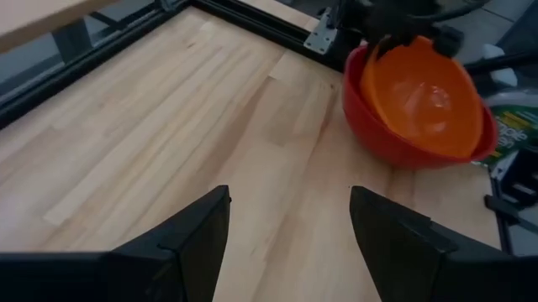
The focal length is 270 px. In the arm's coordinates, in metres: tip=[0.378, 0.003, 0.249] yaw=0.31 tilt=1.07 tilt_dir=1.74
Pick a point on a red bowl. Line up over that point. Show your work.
Red bowl: at (387, 145)
Where the gripper would land: below the picture
Error right in the picture ≈ 0.208 m
Error up in the picture ≈ 0.215 m
Picture right, in the arm's axes = (cos(yaw), sin(yaw)) = (cos(0.31), sin(0.31)) = (0.952, 0.305)
Picture up, in the arm's axes = (-sin(yaw), cos(yaw)) = (-0.305, 0.952)
Move = error right × picture right + error up × picture up = 0.208 × (0.952, 0.305) + 0.215 × (-0.305, 0.952) = (0.132, 0.268) m
Goal = tip + move = (0.378, 0.003) + (0.132, 0.268) = (0.510, 0.271) m
Length of the move = √(0.132² + 0.268²) = 0.299 m
Lined up before moving (within 0.02 m)? 0.299 ≥ 0.02, so no
